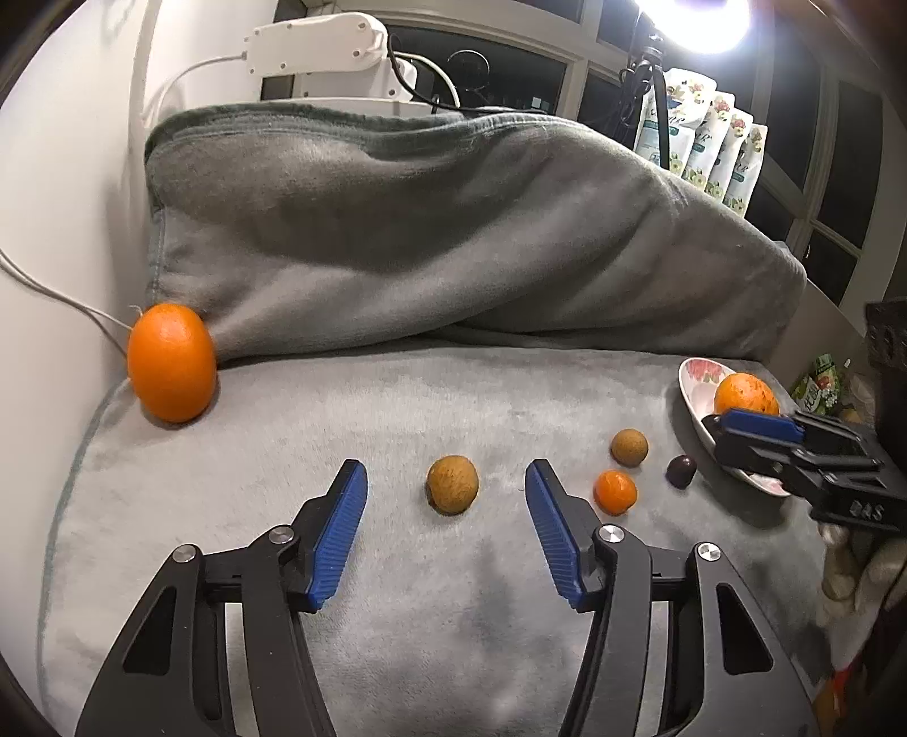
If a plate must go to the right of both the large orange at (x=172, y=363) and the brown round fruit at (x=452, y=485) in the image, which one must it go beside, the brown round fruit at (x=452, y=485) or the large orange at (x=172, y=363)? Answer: The brown round fruit
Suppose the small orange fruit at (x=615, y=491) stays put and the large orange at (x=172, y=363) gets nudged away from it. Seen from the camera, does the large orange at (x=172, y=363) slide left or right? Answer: Left
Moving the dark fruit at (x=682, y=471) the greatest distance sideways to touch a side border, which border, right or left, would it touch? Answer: Left
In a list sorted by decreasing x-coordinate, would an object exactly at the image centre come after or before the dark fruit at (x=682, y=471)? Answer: After
